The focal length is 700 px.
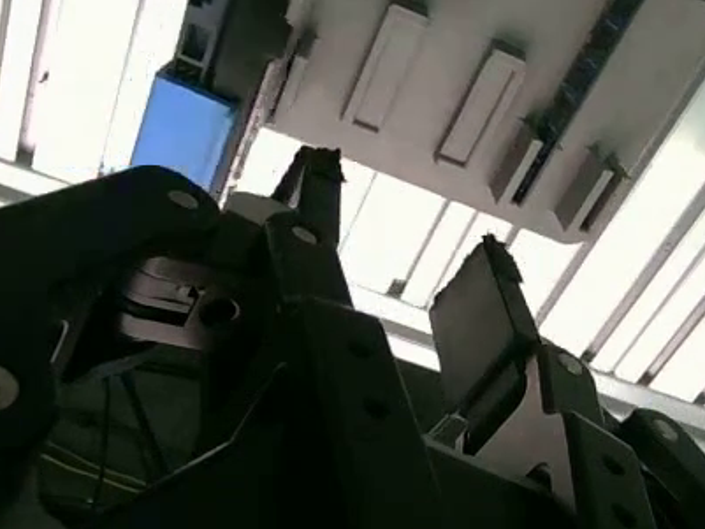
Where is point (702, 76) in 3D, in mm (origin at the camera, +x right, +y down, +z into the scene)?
(160, -86, 317)

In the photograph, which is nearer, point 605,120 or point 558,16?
point 558,16

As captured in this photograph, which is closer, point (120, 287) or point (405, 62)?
point (120, 287)

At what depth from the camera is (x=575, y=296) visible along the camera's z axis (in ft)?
1.24

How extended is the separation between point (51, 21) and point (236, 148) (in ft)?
0.63

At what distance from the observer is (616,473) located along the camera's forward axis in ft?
0.30

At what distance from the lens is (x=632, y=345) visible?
394 millimetres

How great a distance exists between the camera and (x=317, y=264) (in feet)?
0.35

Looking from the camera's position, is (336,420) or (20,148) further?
(20,148)

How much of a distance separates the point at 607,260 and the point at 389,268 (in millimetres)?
115

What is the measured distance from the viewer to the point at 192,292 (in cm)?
10.6

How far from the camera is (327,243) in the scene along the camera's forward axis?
11.5 cm

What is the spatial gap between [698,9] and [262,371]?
0.29 meters

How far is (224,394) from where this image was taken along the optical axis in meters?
0.10

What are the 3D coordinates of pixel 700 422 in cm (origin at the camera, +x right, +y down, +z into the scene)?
(21.2, 9.7, 42.1)

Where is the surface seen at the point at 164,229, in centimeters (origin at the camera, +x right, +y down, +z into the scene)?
(-2.6, -0.5, 9.7)

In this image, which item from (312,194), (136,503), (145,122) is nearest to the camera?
(136,503)

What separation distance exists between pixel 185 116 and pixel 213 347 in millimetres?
77

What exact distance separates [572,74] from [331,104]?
0.11m

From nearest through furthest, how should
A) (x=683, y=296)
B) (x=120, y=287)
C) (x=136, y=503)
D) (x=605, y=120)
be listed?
(x=136, y=503) → (x=120, y=287) → (x=605, y=120) → (x=683, y=296)

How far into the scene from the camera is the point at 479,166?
0.33 metres

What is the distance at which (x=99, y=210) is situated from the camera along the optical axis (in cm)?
9.5

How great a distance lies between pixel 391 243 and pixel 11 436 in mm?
309
